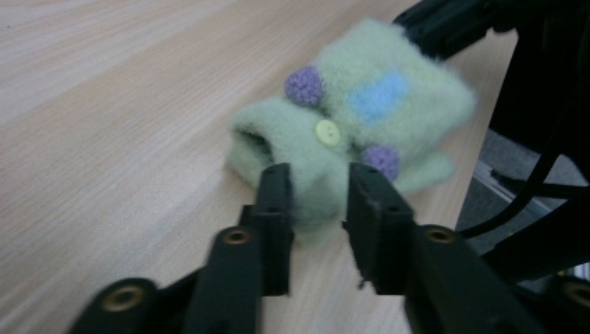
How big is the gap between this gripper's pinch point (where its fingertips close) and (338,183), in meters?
0.007

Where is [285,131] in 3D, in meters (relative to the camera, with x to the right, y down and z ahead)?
(-0.003, -0.012, 0.104)

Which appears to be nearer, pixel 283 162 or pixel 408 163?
pixel 283 162

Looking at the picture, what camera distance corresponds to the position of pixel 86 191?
0.119 metres

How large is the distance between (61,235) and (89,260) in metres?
0.014

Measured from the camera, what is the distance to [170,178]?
0.131 meters

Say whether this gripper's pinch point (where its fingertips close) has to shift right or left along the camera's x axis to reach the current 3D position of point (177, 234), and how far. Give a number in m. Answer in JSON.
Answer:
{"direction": "left", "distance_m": 0.057}

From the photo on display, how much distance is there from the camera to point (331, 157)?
0.392 ft

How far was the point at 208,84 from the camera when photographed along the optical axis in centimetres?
16.2

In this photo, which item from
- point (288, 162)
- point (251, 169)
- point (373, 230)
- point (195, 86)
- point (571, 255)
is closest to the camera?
point (373, 230)

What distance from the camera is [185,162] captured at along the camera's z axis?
0.450ft

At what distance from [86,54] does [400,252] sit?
168 mm

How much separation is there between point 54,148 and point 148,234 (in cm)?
5.4

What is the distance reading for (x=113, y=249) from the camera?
0.112 metres

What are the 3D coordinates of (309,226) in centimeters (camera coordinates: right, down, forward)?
(0.5, 2.1, 11.0)

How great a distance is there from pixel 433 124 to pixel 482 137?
101 mm

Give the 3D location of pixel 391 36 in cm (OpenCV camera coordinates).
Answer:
(4.5, -6.1, 14.2)

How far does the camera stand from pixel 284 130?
10.4cm

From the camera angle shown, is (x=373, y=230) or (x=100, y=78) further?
(x=100, y=78)

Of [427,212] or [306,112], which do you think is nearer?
[306,112]

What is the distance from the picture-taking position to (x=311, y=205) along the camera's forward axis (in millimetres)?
104

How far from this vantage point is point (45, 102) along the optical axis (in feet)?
0.428

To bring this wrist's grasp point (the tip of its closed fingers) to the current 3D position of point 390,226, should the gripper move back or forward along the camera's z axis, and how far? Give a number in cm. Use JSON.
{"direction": "back", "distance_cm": 4.1}

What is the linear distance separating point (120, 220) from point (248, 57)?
0.115m

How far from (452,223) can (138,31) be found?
20.4 centimetres

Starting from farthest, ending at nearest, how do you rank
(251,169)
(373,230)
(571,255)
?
(571,255) → (251,169) → (373,230)

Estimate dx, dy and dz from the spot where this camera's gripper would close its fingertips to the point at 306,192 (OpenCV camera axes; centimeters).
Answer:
(-0.6, 0.1, -1.2)
